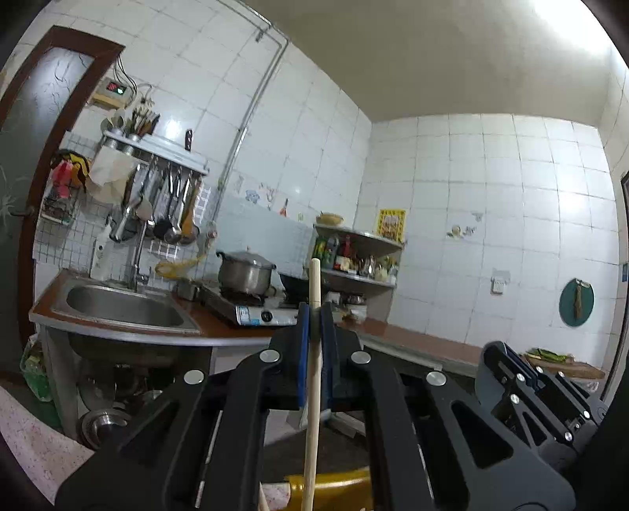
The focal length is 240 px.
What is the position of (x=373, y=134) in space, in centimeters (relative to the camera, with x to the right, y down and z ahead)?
(64.2, -125.1, 235.8)

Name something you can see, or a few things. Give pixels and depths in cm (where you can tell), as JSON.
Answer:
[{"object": "pale wooden chopstick", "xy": [313, 393], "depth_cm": 10.5}, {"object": "yellow holder", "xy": [334, 486]}, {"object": "steel sink", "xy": [118, 307], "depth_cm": 66.3}]

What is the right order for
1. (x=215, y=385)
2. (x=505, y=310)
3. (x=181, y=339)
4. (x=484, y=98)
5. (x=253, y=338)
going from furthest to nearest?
(x=484, y=98)
(x=505, y=310)
(x=253, y=338)
(x=181, y=339)
(x=215, y=385)

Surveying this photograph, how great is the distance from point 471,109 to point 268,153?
1879 millimetres

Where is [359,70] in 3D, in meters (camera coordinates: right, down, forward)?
(0.392, -1.543, 1.638)

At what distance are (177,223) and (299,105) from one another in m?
1.261

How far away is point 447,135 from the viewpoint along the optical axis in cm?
180.9

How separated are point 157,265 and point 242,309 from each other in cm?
50.9

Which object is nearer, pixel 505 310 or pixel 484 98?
pixel 505 310

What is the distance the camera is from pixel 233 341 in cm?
75.2

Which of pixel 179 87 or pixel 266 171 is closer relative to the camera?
pixel 179 87

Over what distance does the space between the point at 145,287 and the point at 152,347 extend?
1.514 ft

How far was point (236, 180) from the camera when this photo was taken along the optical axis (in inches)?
52.67

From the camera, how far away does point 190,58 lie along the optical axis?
931mm

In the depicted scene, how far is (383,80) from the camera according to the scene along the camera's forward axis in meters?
1.690

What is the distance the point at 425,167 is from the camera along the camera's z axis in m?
1.916

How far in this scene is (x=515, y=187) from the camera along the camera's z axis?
1361 millimetres

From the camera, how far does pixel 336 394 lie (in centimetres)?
6.5
